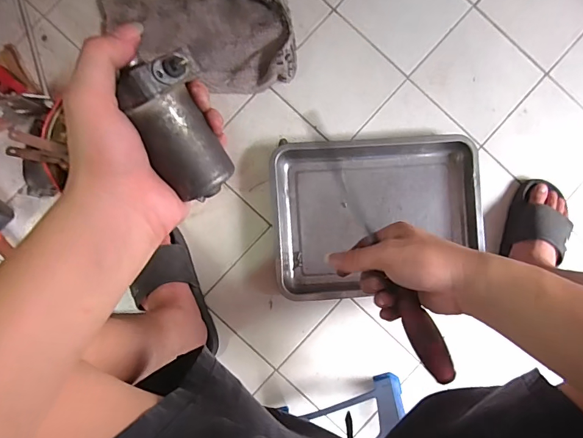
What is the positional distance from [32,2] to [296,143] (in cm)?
58.7

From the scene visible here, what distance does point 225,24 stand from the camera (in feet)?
2.695

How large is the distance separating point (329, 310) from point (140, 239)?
0.530 meters

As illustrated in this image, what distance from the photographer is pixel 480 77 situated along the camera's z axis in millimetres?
768

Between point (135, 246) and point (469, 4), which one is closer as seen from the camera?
point (135, 246)

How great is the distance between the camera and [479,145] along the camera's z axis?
74.4cm

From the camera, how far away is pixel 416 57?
0.780m

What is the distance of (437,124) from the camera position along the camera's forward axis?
2.524ft

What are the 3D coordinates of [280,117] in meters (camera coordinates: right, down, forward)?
(-0.018, -0.195, 0.795)

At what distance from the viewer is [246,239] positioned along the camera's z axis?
773mm

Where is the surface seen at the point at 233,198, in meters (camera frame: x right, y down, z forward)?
(-0.108, -0.036, 0.776)

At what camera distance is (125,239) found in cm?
26.1

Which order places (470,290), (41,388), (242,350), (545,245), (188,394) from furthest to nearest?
(242,350) → (545,245) → (188,394) → (470,290) → (41,388)

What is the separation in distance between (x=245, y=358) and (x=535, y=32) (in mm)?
861

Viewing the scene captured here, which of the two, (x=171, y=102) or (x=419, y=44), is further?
(x=419, y=44)

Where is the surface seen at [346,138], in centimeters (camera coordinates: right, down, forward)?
(11.0, -15.4, 77.5)

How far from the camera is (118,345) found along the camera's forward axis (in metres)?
0.446

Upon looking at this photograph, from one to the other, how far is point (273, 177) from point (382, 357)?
402mm

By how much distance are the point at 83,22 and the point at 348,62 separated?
1.720 ft

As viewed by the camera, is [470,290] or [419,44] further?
[419,44]

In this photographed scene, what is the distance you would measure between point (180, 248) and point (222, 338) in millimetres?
187

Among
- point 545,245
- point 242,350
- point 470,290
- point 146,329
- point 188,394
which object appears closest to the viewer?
point 470,290

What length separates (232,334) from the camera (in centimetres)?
75.4
